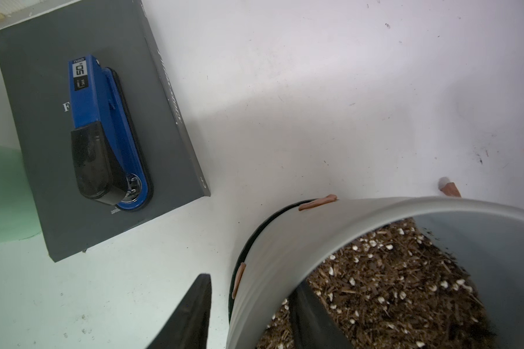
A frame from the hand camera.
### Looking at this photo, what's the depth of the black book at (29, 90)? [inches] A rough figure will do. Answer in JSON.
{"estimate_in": 9}

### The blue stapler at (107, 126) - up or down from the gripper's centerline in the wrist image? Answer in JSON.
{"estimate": "up"}

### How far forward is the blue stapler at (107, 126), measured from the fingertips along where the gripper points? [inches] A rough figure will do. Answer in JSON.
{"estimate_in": 5}

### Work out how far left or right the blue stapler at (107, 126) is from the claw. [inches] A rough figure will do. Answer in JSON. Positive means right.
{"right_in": -5}

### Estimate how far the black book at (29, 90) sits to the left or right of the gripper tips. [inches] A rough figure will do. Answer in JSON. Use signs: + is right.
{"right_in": -10}

